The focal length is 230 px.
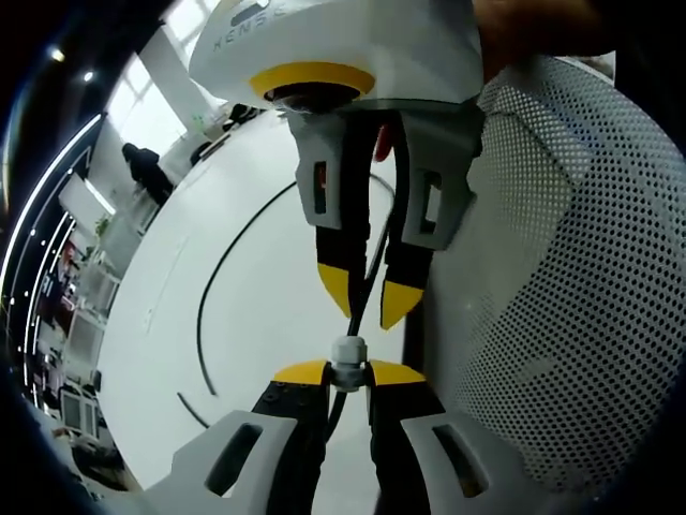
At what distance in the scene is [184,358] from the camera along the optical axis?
11.37 inches

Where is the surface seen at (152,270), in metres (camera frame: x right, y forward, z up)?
(-0.609, 0.518, -0.038)

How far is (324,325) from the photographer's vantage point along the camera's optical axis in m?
0.251

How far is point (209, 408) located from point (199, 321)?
15.4 cm

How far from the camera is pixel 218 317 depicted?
313 mm

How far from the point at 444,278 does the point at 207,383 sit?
1.155 feet

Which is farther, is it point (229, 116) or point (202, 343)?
point (229, 116)

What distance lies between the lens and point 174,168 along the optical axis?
1.084m

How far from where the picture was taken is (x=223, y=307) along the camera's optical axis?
0.321 m

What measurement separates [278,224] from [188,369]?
302 millimetres

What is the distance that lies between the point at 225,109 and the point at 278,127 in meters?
1.985

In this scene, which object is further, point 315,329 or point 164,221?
point 164,221

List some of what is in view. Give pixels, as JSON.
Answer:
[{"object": "thin black cable", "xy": [200, 310]}, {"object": "white cable gland", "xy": [349, 354]}]

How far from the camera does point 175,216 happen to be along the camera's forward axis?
2.214 ft

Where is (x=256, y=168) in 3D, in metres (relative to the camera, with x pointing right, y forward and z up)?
(-0.256, 0.572, 0.254)

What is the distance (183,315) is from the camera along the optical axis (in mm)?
346

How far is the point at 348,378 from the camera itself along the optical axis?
10.7 centimetres

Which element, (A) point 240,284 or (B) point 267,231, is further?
(B) point 267,231
